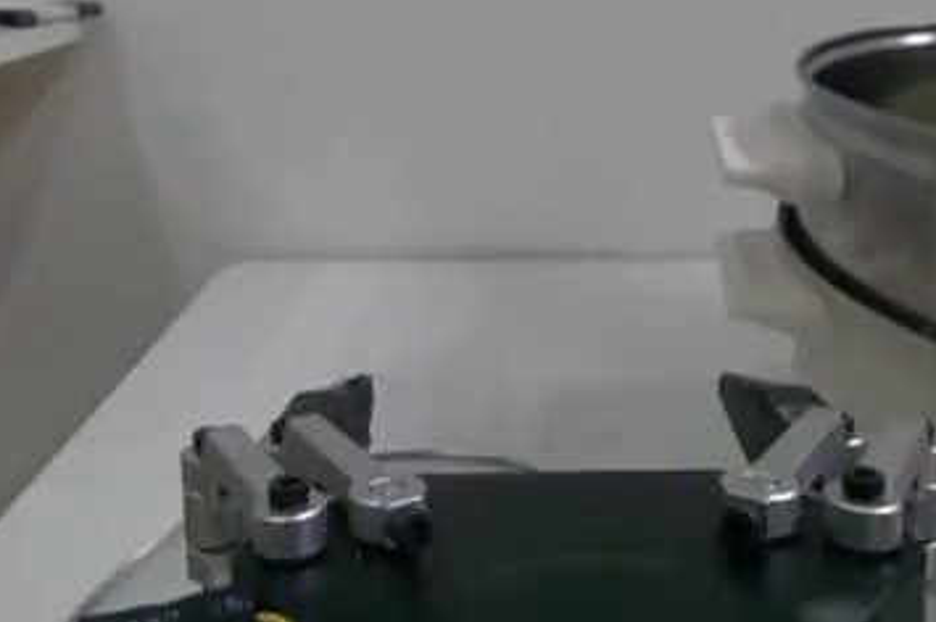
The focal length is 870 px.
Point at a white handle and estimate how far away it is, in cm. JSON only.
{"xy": [779, 159], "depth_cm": 33.7}
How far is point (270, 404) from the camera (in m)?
0.53
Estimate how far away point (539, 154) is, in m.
0.69
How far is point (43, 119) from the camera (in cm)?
71.4
